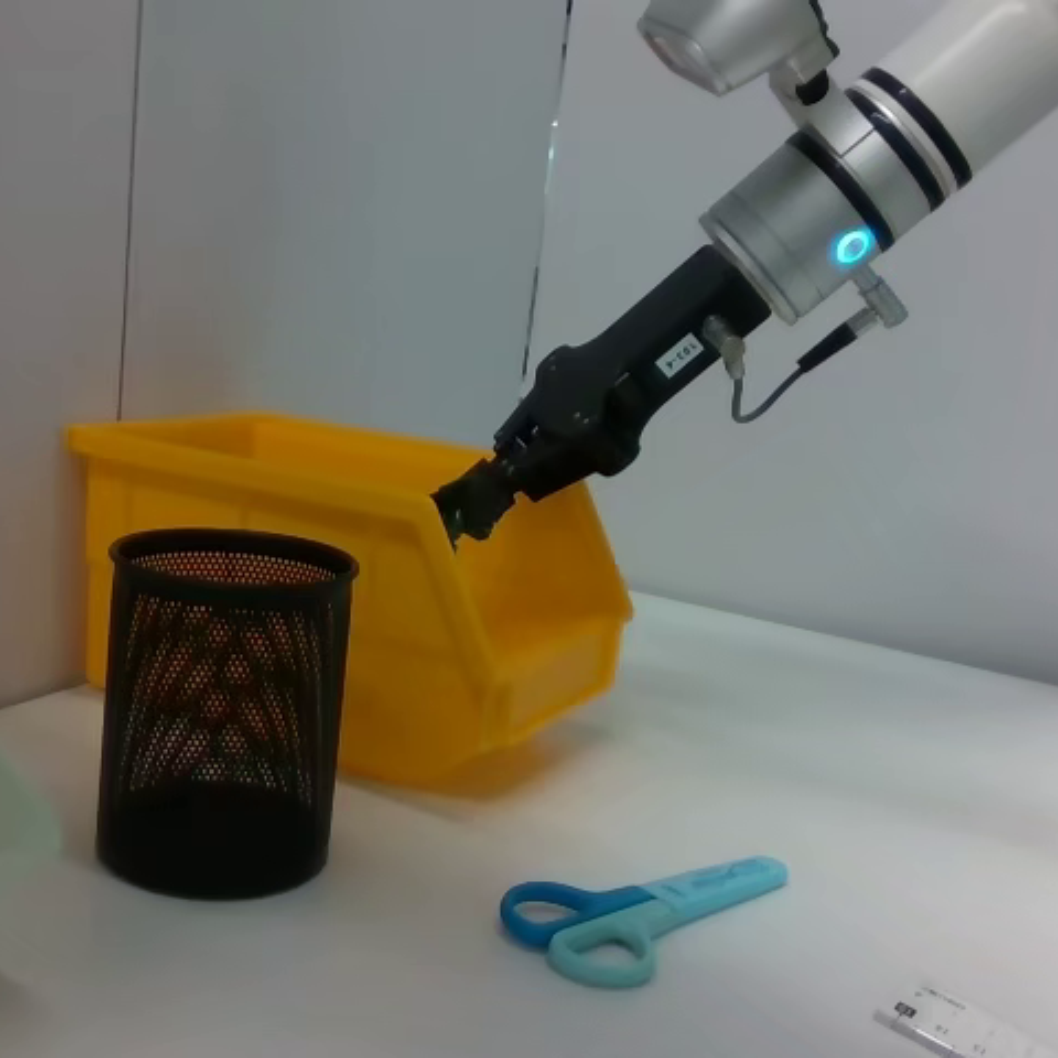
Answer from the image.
Figure out the length of the pen holder. Answer: Approximately 13.0 centimeters.
please estimate depth for the pen holder Answer: Approximately 42.1 centimeters.
Planning a pinch grasp: is the pen holder narrower than the 4 centimeters finger gap? Answer yes or no. Answer: No.
